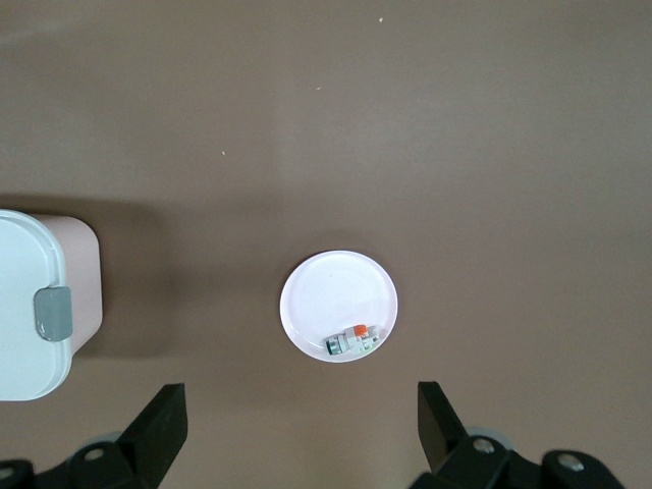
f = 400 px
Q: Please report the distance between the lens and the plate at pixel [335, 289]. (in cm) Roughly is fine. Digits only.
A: 63
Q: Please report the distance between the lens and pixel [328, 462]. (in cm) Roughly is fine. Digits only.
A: 69
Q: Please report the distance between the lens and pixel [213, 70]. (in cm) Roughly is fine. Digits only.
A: 56
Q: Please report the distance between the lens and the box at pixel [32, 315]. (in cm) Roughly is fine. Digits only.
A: 46
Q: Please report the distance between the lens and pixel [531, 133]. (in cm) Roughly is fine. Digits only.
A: 59
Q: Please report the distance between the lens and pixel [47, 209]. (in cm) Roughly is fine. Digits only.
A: 59
